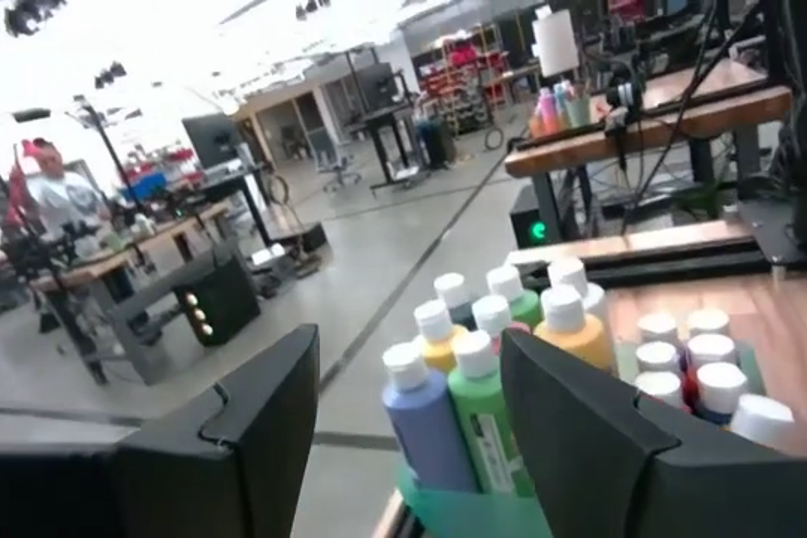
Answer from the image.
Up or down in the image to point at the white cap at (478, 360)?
down

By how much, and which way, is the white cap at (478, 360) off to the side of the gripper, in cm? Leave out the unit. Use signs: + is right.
+6.1

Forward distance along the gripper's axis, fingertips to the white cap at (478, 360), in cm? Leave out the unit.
18.7

